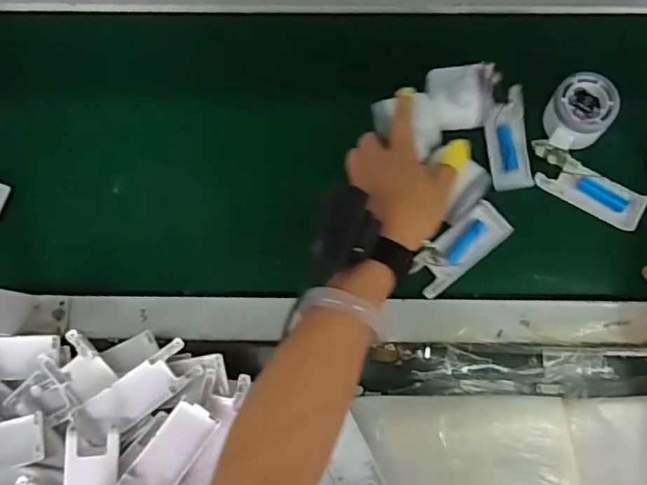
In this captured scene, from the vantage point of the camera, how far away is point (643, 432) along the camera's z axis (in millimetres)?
466

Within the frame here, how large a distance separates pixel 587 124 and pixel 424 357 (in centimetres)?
26.4

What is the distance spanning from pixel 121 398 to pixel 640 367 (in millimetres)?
466

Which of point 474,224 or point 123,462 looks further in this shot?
point 474,224

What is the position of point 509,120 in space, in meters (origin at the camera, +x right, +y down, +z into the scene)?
(0.186, -0.120, 0.538)

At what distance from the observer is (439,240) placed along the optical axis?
20.56 inches

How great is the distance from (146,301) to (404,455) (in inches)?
10.96

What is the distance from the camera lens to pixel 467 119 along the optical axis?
0.508 metres

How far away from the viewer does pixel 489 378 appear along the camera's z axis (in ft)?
1.654

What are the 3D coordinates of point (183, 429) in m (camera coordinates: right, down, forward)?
(-0.112, 0.154, 0.472)

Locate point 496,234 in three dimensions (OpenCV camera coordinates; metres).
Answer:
(0.167, -0.008, 0.518)

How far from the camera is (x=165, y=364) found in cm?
49.6

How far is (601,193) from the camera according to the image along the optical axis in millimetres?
514

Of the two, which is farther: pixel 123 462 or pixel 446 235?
pixel 446 235

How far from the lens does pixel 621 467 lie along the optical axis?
46.3 cm

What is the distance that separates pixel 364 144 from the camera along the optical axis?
0.506 metres

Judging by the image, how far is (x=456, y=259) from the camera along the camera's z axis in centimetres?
51.7

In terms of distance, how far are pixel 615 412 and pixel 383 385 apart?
0.210m

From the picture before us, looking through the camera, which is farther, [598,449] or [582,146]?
[582,146]

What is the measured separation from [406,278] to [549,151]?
6.90 inches

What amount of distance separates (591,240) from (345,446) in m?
0.312
